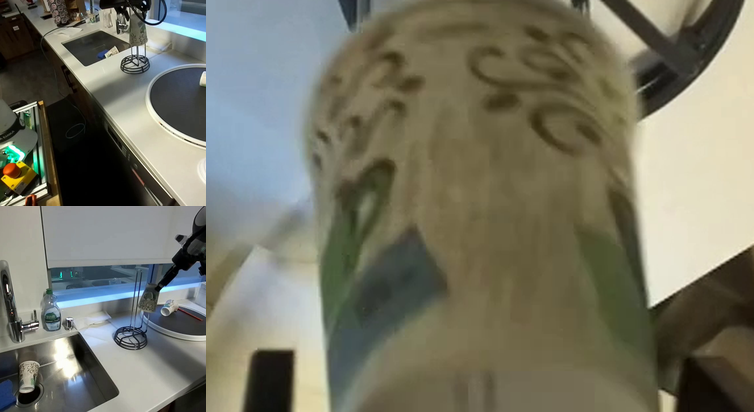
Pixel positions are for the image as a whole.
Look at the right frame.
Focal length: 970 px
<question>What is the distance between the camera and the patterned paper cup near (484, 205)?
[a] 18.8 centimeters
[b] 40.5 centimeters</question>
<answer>[a] 18.8 centimeters</answer>
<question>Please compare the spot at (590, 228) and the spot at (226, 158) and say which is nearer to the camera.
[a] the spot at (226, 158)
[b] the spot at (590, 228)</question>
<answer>[b] the spot at (590, 228)</answer>
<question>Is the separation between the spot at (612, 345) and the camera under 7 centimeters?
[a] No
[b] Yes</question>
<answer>[a] No</answer>
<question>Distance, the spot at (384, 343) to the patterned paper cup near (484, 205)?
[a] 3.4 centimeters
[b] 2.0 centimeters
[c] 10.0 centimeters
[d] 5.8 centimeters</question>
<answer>[a] 3.4 centimeters</answer>
